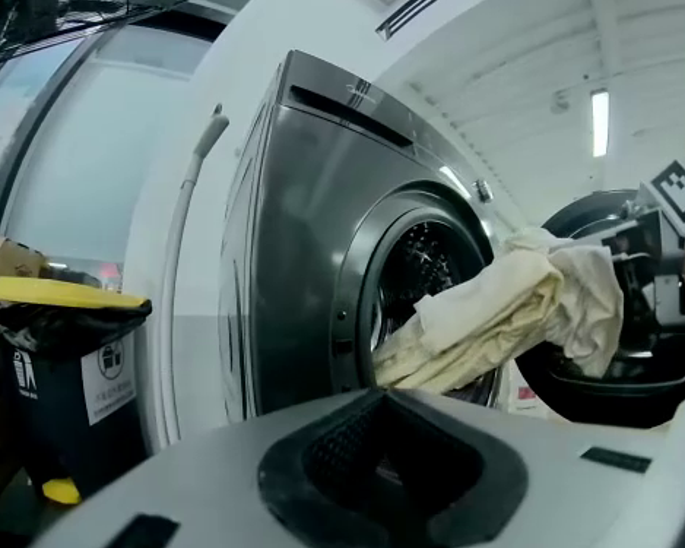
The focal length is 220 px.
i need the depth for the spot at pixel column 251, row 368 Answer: The spot at pixel column 251, row 368 sits 16.0 centimeters from the camera.
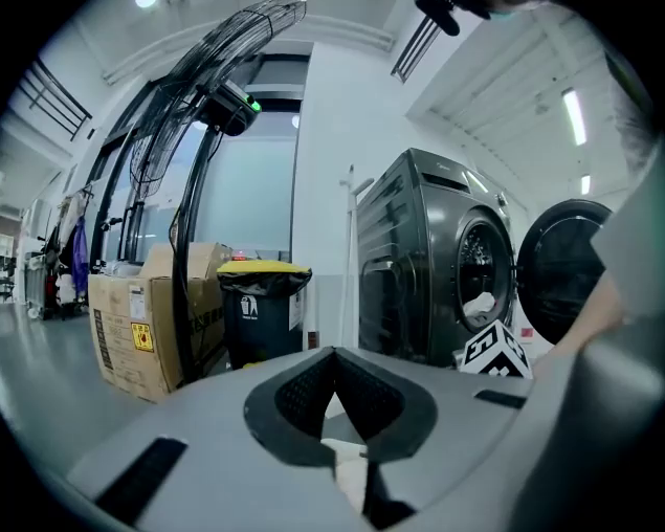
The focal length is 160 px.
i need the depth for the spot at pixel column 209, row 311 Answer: The spot at pixel column 209, row 311 sits 69.9 centimeters from the camera.
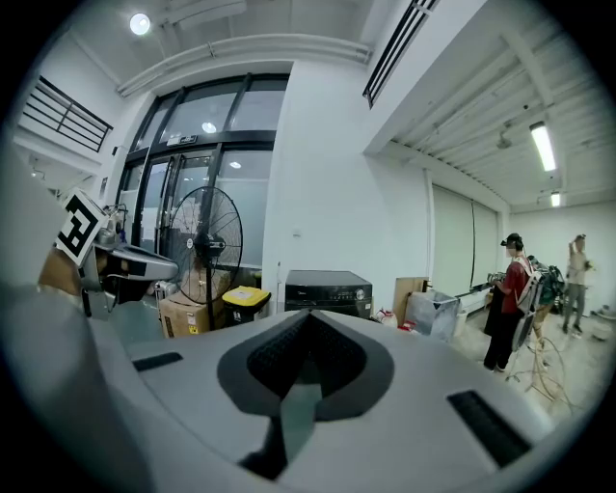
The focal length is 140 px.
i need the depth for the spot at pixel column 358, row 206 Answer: The spot at pixel column 358, row 206 sits 172.4 centimeters from the camera.
